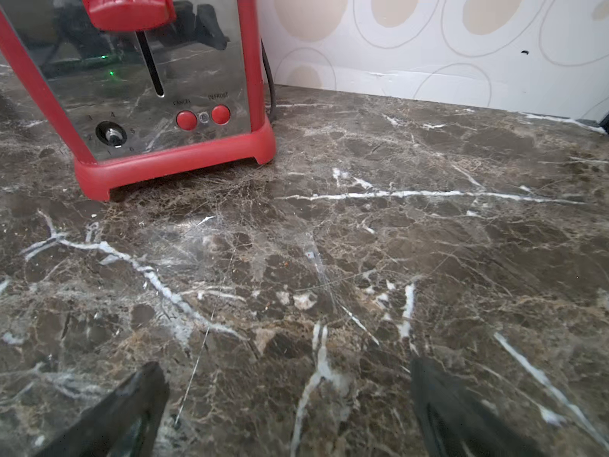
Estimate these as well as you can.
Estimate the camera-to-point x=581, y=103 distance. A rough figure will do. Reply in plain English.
It's 35cm away.

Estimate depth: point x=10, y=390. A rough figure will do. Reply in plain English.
Roughly 14cm.

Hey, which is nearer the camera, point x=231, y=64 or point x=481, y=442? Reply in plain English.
Point x=481, y=442, I think.

